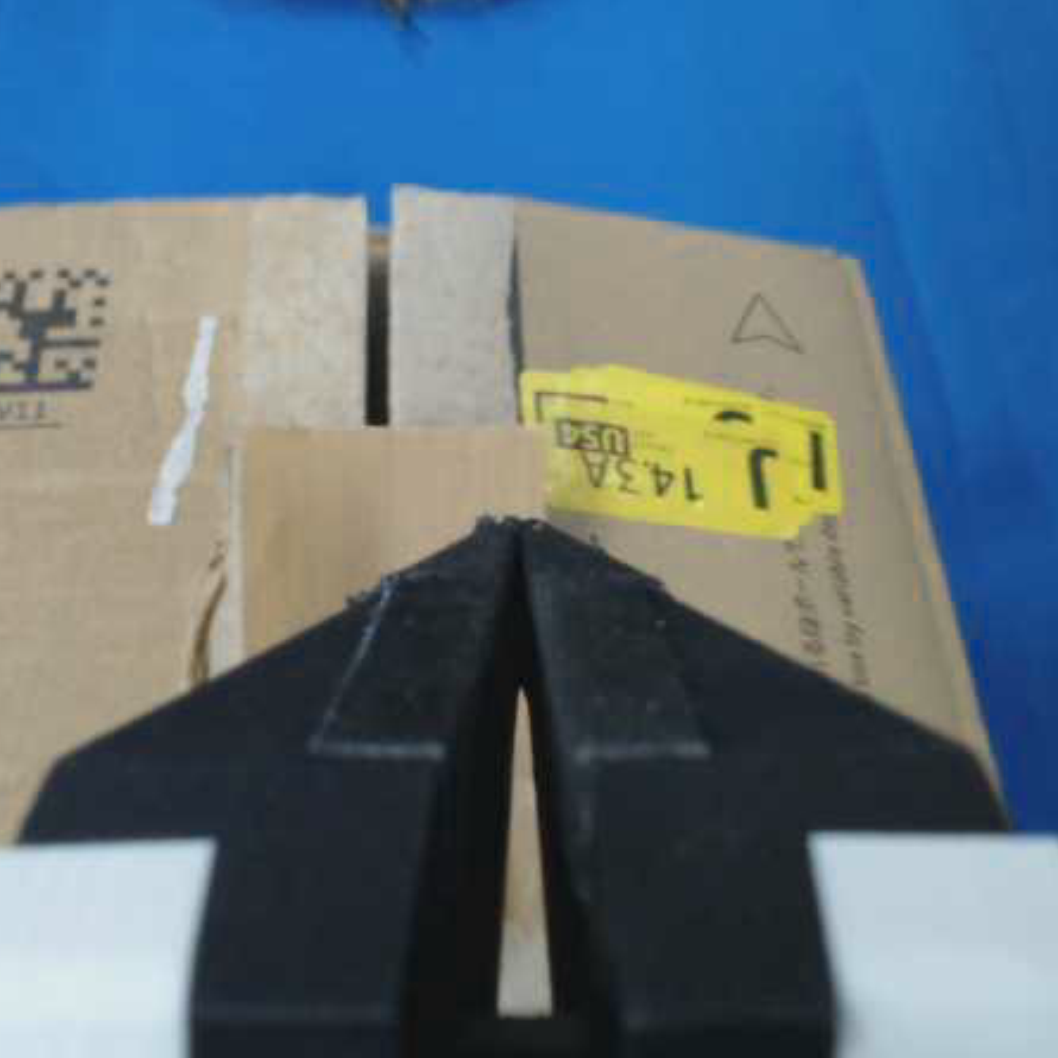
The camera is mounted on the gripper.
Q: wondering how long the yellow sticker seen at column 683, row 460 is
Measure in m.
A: approx. 0.058 m
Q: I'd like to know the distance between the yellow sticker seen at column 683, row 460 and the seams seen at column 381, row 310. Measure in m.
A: approx. 0.064 m
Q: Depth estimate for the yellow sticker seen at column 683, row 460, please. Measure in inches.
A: approx. 11.3 in
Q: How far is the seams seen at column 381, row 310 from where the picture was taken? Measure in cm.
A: approx. 29.5 cm
